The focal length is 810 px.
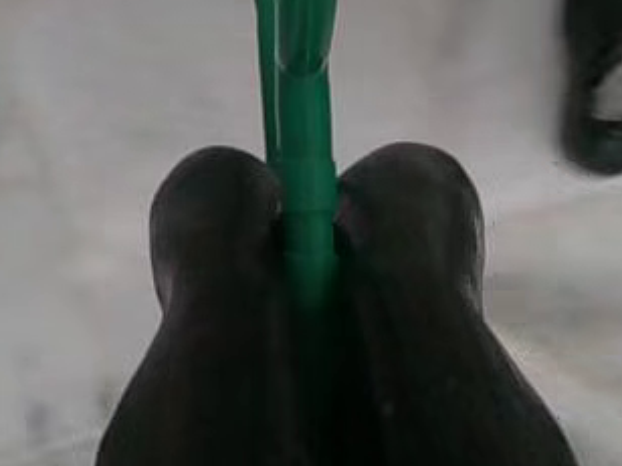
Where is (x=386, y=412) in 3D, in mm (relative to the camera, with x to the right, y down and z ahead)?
(6, 14, 64)

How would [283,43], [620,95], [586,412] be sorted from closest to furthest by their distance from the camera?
1. [283,43]
2. [620,95]
3. [586,412]

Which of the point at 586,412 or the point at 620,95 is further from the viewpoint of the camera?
the point at 586,412

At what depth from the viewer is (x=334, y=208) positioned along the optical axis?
0.085m

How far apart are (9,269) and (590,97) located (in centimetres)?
46.5

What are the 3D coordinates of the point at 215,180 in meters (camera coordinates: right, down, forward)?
(-0.011, -0.006, 0.090)

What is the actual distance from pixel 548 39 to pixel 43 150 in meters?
0.382

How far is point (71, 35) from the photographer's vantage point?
0.583 metres

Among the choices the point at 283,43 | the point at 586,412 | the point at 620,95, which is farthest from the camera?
the point at 586,412

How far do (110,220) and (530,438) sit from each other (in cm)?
59.4

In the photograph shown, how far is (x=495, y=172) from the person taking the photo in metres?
0.605

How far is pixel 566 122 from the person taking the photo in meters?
0.590

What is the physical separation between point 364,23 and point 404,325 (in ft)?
1.742

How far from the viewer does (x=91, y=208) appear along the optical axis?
62.8 centimetres

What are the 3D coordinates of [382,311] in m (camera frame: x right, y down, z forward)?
(0.006, 0.007, 0.071)

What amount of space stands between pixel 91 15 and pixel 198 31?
0.080m

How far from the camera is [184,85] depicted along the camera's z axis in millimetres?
594

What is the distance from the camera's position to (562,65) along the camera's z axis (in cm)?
57.8

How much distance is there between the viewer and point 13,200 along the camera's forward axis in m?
0.629

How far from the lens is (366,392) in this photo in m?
0.067

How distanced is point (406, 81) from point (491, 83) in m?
0.059

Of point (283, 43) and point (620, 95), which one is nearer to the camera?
point (283, 43)
